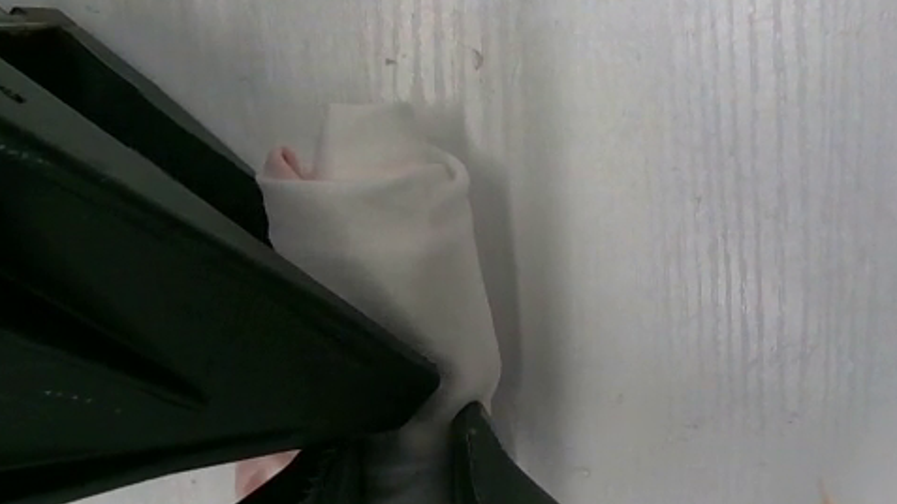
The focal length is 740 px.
From the fingertips, the distance to the fabric seen at (373, 219) comes to 4.6 cm.
